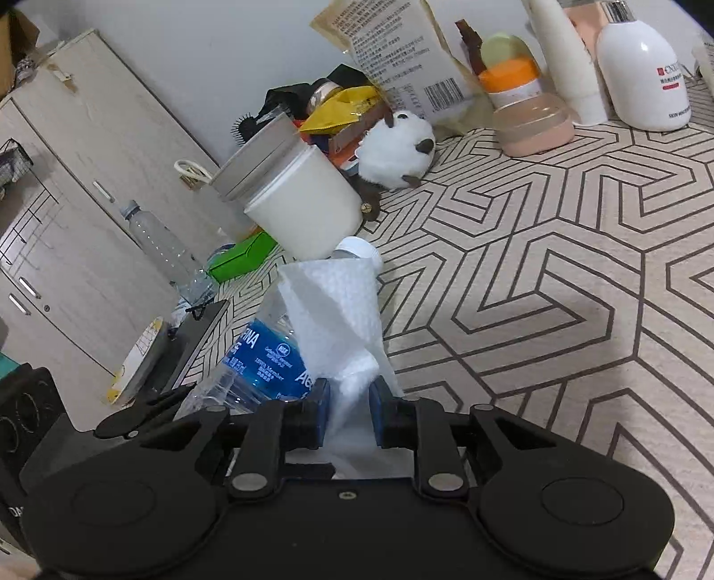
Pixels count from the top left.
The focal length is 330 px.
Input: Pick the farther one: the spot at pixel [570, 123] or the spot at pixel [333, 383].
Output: The spot at pixel [570, 123].
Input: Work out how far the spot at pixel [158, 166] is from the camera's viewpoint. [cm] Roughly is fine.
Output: 87 centimeters.
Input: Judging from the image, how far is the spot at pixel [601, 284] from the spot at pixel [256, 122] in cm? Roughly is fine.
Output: 49 centimeters.
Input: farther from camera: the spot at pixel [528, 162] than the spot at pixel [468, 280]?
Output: Yes.
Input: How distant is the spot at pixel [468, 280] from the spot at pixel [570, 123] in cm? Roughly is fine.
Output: 17 centimeters.
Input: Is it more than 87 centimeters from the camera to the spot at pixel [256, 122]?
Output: No.
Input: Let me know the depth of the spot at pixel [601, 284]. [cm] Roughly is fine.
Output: 12 centimeters.
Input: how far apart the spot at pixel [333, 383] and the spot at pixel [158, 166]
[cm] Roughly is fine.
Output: 107 centimeters.
